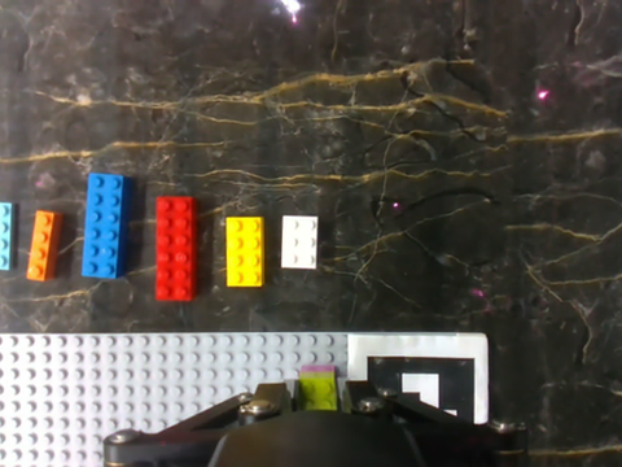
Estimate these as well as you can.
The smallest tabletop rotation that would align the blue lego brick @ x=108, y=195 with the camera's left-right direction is 84 degrees.
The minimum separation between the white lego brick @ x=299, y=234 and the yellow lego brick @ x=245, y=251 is 9 mm.
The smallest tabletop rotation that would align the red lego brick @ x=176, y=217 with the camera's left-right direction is 89 degrees.
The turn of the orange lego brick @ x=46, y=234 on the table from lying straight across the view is 81 degrees.
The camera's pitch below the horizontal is 86 degrees.
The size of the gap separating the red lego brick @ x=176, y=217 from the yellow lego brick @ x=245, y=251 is 15 mm.
